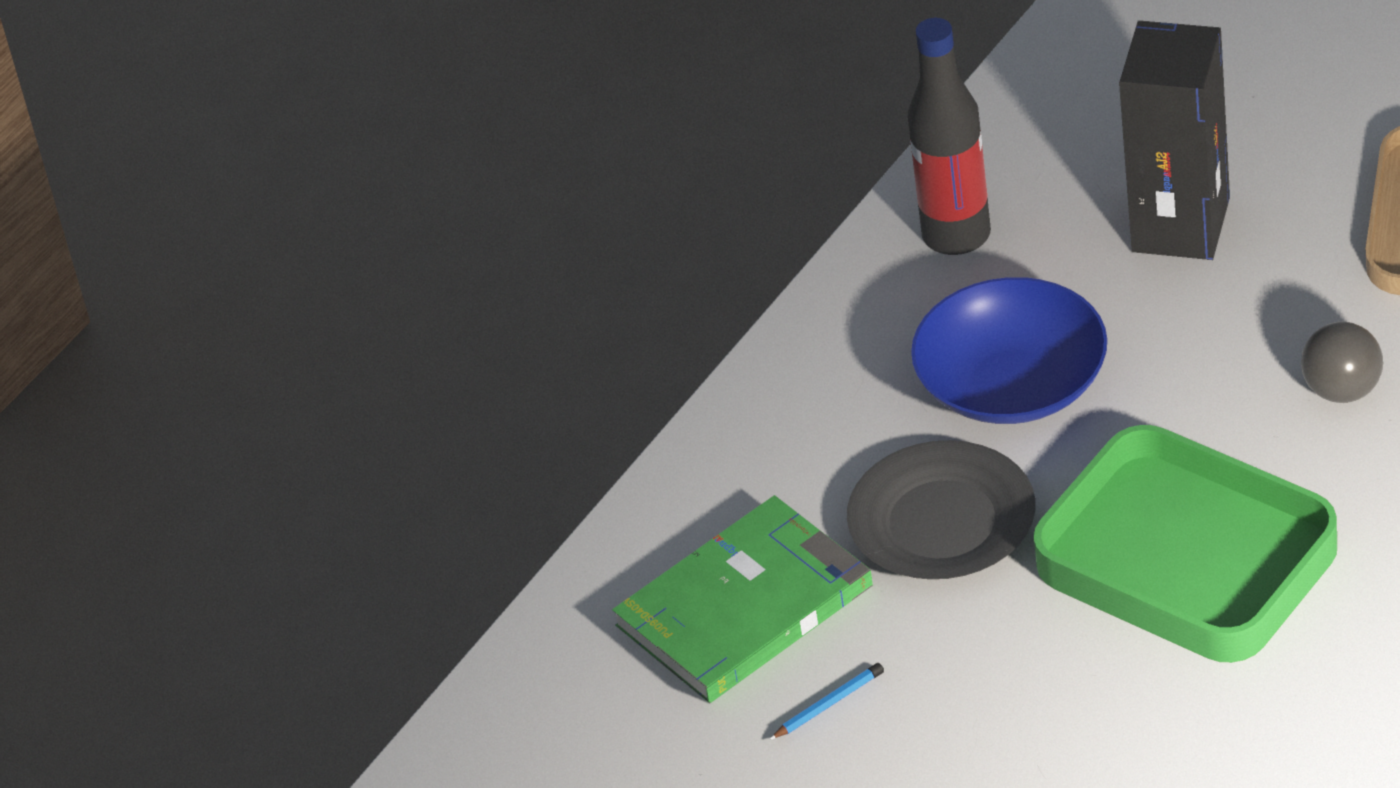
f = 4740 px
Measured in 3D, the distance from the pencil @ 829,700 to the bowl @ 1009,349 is 0.41 metres.
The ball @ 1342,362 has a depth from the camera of 3.84 metres.
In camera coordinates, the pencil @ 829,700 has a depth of 3.72 metres.
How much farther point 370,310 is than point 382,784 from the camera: 1.57 metres.
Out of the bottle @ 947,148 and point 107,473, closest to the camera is the bottle @ 947,148.
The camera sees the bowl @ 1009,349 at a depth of 3.97 metres.
